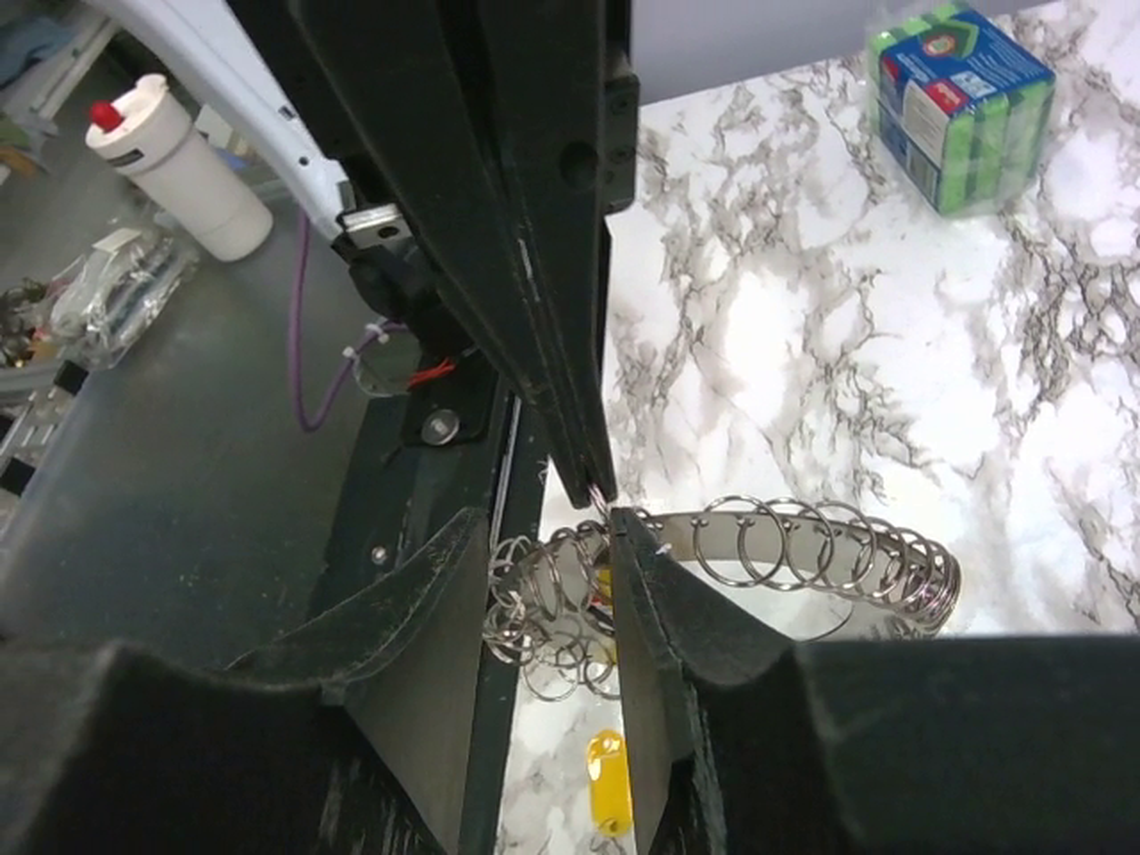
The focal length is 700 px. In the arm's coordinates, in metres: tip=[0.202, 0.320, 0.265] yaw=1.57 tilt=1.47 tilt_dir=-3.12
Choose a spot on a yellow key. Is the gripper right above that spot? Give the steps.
Yellow key: at (611, 806)
Going straight down, the gripper lands at: (718, 739)
Gap right in the picture: about -0.057 m
Gap up in the picture: about -0.027 m
Picture right, in the arm's axes = (cos(yaw), sin(yaw)) = (cos(1.57), sin(1.57)) = (0.001, 1.000)
Picture up, in the arm's axes = (-sin(yaw), cos(yaw)) = (-1.000, 0.001)
Move = gap right * picture right + gap up * picture up = -0.057 * (0.001, 1.000) + (-0.027) * (-1.000, 0.001) = (0.027, -0.057) m
Target = tip + move = (0.202, 0.320) + (0.027, -0.057) = (0.229, 0.263) m
Distance to move = sqrt(0.027^2 + (-0.057)^2) = 0.063 m
Lined up (within 0.02 m)? 0.063 >= 0.02, so no
